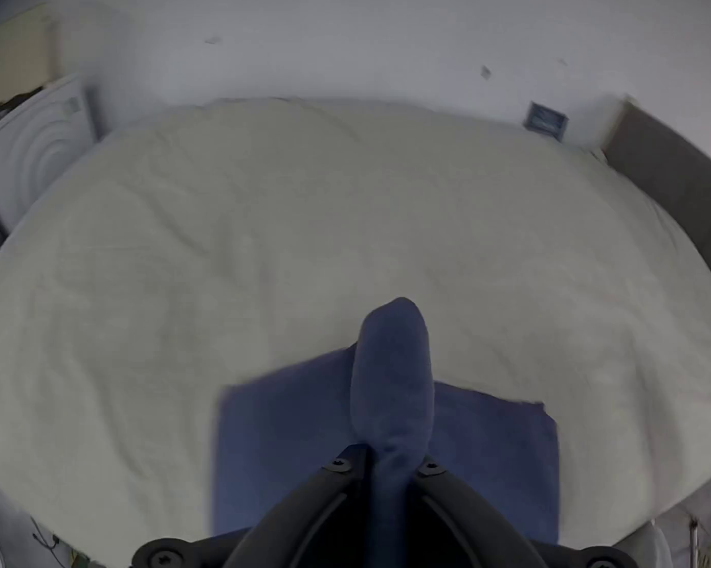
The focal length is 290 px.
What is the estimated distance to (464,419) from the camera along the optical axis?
210 mm

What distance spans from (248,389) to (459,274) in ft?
0.858

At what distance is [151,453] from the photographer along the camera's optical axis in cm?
18.4

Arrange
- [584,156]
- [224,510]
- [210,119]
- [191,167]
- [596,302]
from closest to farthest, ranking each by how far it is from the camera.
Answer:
[224,510] → [596,302] → [191,167] → [210,119] → [584,156]

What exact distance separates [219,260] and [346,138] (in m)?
0.409

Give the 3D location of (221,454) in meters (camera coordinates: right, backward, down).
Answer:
(-0.109, -0.187, 0.128)

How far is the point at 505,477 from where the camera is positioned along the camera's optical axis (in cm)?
17.6

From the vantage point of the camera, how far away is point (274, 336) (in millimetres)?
265

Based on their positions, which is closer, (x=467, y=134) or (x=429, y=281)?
(x=429, y=281)

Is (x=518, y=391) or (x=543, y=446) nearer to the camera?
(x=543, y=446)

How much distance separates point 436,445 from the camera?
0.193 m

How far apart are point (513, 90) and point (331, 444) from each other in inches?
48.39

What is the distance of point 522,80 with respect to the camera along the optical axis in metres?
0.800

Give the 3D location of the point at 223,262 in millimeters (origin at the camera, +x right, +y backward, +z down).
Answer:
(-155, -323, -28)

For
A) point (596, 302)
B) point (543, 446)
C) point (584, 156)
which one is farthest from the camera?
point (584, 156)

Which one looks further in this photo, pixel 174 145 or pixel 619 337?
pixel 174 145

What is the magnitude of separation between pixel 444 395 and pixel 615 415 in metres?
0.224

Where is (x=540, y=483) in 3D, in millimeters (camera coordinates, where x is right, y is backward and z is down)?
(155, -172, 168)

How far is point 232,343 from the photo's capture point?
0.257 m

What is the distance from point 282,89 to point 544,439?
1.209 meters

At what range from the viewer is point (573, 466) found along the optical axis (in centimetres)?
18.7

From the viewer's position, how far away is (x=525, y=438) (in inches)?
7.91

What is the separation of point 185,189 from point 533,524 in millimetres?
624
